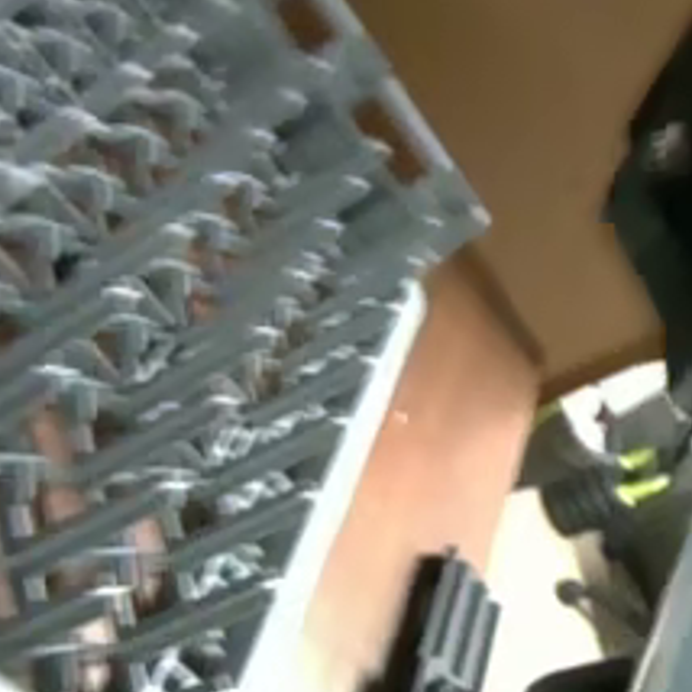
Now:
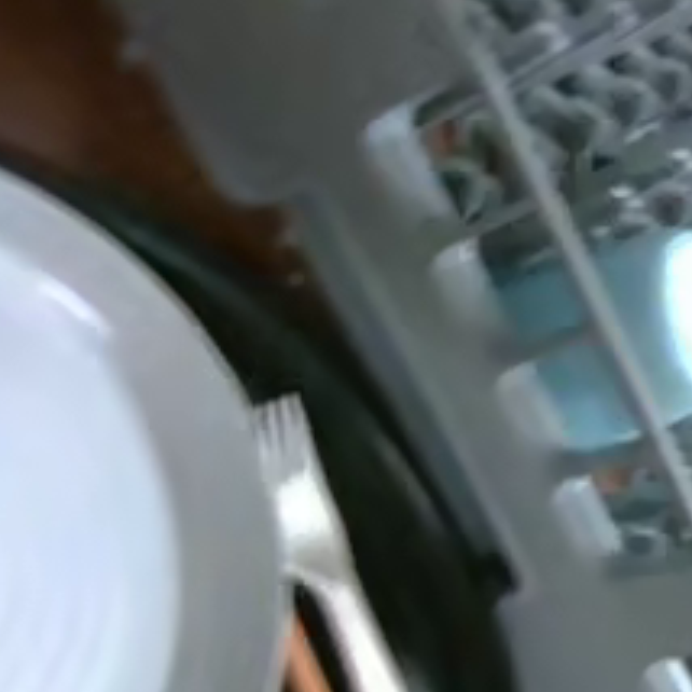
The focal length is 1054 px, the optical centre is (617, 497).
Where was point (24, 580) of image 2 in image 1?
out of view
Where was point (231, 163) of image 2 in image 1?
out of view
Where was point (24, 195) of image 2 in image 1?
out of view
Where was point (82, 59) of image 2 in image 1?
out of view
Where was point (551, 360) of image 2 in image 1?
out of view
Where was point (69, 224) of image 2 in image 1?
out of view
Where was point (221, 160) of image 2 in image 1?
out of view
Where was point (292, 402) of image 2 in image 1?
out of view
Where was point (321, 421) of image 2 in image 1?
out of view
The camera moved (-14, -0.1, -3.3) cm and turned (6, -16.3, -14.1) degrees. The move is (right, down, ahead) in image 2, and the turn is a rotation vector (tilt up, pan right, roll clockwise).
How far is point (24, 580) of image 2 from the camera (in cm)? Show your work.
Same point in image 1: out of view, so can't triangulate
Depth ≈ 25.0 cm
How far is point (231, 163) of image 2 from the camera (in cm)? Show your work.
Same point in image 1: out of view, so can't triangulate
Depth ≈ 31.9 cm
